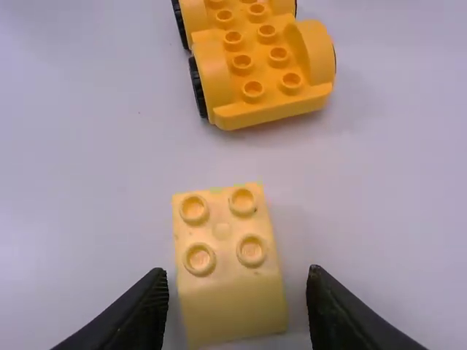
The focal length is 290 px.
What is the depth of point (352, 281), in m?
0.10
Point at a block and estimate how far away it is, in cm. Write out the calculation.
Pixel: (229, 276)
Endpoints: (177, 273), (277, 255)
Size in pixels = √((277 - 177)² + (273 - 255)²) = 102 px
True size ≈ 3.1 cm
Distance from the camera = focal length × true size / size in pixels = 290 × 3.1 / 102 = 8.8 cm
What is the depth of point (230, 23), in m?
0.13
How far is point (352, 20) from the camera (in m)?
0.17
